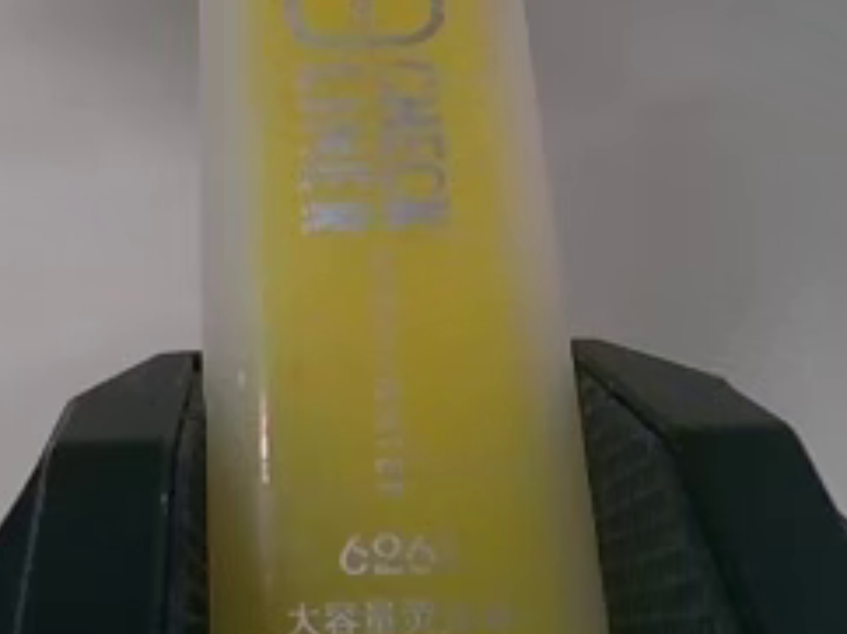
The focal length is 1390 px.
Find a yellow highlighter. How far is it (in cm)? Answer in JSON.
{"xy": [376, 183], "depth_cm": 9.1}
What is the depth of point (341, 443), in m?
0.083
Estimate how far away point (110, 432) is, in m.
0.080
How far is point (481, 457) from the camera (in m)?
0.083
